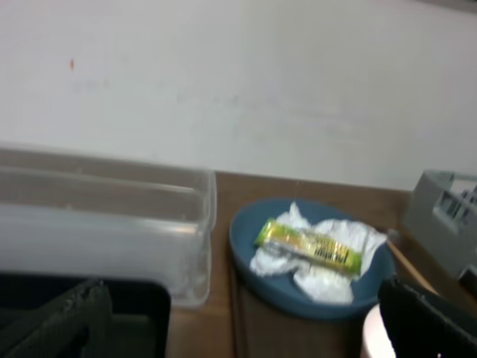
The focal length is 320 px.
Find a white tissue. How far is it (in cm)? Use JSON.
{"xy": [321, 282], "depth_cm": 38.1}
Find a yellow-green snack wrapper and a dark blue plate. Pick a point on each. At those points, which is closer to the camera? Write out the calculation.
Yellow-green snack wrapper: pixel (312, 245), depth ~ 42.4 cm
Dark blue plate: pixel (276, 288), depth ~ 33.1 cm
Comparison: 33.1 < 42.4
Answer: dark blue plate
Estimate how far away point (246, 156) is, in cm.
63.5
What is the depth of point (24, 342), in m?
0.07
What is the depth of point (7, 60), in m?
0.51
